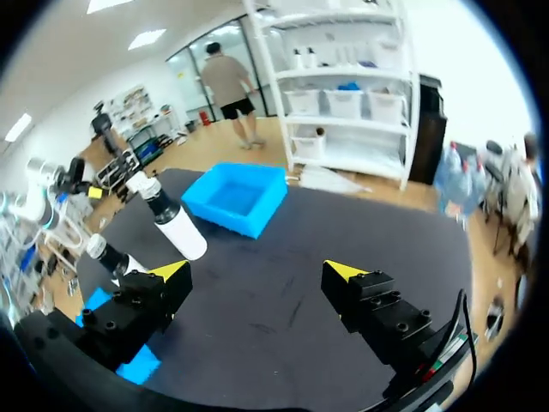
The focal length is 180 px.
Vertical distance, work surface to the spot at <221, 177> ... 3.2 cm
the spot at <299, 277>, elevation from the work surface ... 0.0 cm
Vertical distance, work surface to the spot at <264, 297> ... 0.0 cm
